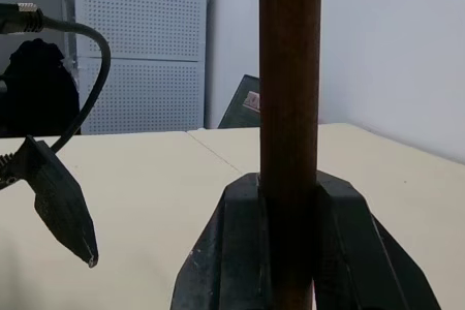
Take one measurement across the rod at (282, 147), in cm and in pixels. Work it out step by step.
Actual span ≈ 1.1 cm
Endpoints: (260, 147), (316, 147)
Span in the image = 316 − 260 = 56 px
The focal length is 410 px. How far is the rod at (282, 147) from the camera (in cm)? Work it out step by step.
Depth = focal length × actual span / span in the image = 410 × 1.1 / 56 = 8.1 cm
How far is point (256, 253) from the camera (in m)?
0.065
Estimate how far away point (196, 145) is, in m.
0.641
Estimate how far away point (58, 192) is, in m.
0.177
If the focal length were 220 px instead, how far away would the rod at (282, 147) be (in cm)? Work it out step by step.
Depth = focal length × actual span / span in the image = 220 × 1.1 / 56 = 4.3 cm
